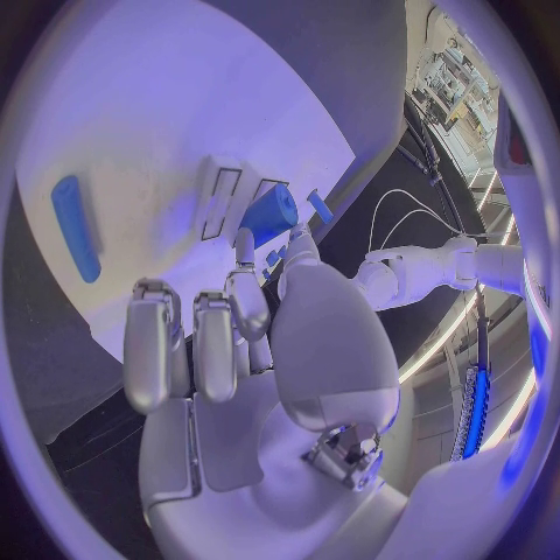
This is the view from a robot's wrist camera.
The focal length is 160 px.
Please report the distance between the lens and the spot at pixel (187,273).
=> Somewhere near 156 mm.
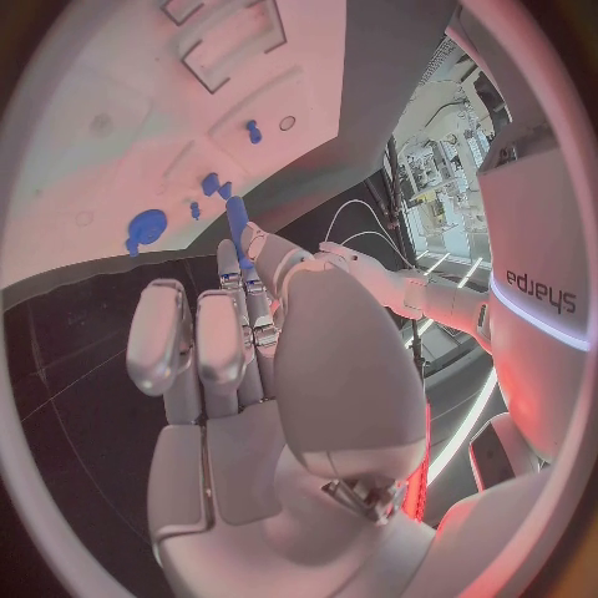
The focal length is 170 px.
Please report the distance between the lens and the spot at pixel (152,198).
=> Somewhere near 160 mm.
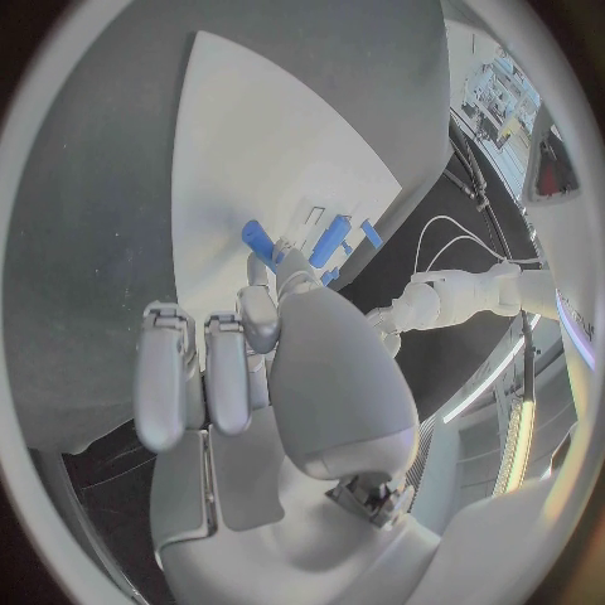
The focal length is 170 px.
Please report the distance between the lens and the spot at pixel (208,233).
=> Somewhere near 108 mm.
